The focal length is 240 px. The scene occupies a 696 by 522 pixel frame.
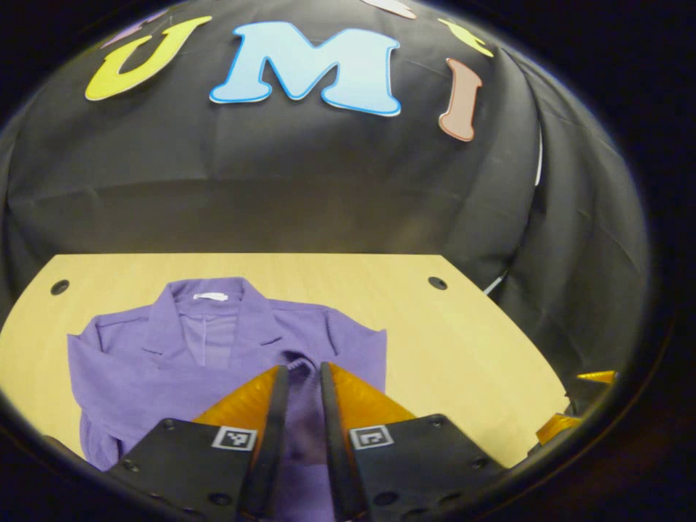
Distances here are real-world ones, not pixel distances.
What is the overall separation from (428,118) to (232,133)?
0.455 metres

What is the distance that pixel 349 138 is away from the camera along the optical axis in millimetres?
432

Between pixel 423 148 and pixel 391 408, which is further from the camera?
pixel 423 148

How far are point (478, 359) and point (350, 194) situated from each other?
18.61 inches

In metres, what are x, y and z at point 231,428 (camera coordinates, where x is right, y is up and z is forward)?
(-0.045, -0.083, 0.066)

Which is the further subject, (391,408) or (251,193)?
(251,193)

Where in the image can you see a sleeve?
(304, 420)

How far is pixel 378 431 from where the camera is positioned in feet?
0.234

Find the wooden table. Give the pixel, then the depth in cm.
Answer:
[456, 341], 37.4 cm

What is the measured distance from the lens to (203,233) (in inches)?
17.85

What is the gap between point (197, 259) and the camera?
0.447 metres

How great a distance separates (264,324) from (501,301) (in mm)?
891

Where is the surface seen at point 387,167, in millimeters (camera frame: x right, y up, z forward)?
(99, 242, 494)

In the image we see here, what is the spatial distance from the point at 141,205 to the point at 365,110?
556 millimetres

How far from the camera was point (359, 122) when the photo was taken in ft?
1.362

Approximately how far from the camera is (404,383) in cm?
27.7

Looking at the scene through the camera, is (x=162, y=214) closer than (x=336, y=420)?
No

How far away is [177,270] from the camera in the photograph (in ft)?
1.285

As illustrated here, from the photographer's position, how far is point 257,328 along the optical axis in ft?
0.961
